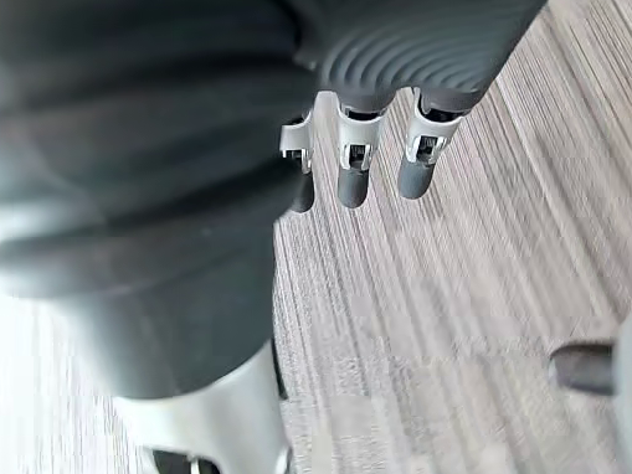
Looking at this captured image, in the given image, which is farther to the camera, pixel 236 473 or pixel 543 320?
pixel 543 320

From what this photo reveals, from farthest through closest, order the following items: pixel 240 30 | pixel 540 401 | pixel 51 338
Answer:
pixel 51 338 → pixel 540 401 → pixel 240 30

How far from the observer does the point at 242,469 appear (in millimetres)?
65

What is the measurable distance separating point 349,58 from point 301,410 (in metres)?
0.661

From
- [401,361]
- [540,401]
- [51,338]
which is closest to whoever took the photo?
[540,401]

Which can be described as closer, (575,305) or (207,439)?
(207,439)

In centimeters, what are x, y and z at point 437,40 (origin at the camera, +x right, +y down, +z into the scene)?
(2.3, -3.8, 7.1)

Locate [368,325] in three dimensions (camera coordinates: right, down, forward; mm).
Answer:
(86, 146, 615)

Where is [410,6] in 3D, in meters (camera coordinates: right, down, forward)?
(0.016, -0.038, 0.061)

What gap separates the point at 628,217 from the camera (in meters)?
0.490

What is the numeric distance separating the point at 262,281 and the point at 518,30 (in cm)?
7.4

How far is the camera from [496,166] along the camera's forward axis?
0.572 metres

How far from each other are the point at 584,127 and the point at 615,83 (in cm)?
7.3

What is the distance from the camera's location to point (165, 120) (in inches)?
1.85

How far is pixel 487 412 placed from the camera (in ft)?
1.711

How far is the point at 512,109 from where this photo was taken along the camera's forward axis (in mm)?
575

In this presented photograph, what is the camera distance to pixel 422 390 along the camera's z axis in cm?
56.2

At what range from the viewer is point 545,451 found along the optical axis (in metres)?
0.486

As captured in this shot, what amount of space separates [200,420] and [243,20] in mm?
59

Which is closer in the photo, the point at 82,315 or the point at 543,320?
the point at 82,315

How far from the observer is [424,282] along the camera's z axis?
589 millimetres

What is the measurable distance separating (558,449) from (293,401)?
39.0 centimetres

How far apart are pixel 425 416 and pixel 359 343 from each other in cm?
14.2
